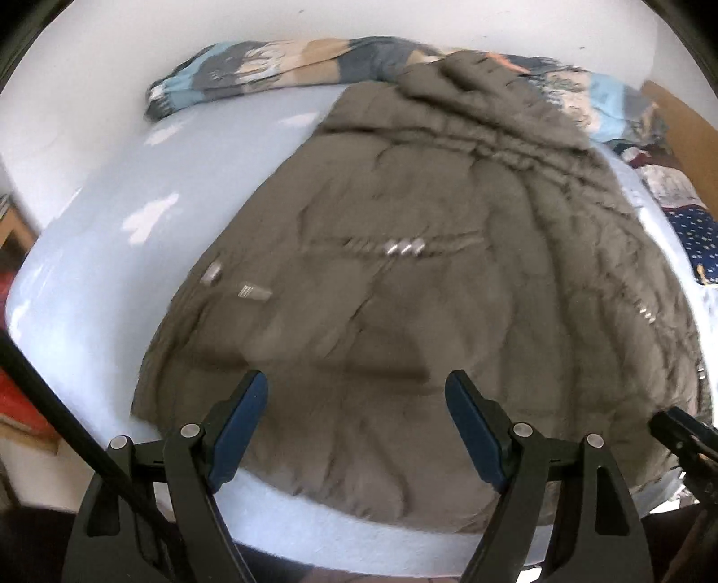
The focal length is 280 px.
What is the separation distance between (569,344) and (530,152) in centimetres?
23.8

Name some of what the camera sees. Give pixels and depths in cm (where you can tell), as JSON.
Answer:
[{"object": "large olive-brown quilted coat", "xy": [426, 278], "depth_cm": 16.2}, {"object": "patchwork blanket", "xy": [278, 67]}, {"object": "pale blue bed sheet", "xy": [112, 251]}]

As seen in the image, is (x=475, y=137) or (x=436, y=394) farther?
(x=475, y=137)

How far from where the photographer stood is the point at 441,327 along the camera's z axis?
0.141 m

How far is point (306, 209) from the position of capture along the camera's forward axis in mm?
202

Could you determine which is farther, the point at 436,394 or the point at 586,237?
the point at 586,237

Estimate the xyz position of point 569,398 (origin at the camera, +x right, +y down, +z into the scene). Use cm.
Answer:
(12.1, 5.6, 11.5)

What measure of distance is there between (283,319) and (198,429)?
8.4 centimetres

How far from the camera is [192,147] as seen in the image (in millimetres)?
379

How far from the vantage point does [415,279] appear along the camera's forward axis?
0.537 feet

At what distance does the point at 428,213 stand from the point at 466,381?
140mm

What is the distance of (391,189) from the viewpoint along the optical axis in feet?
0.694

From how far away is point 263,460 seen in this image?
11.4 centimetres

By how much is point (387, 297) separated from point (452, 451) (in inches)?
3.58

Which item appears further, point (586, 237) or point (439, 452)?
point (586, 237)

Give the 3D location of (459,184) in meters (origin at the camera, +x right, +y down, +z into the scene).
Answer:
(0.092, -0.104, 0.220)

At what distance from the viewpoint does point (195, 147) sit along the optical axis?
375 mm

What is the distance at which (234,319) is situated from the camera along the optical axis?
0.142 metres
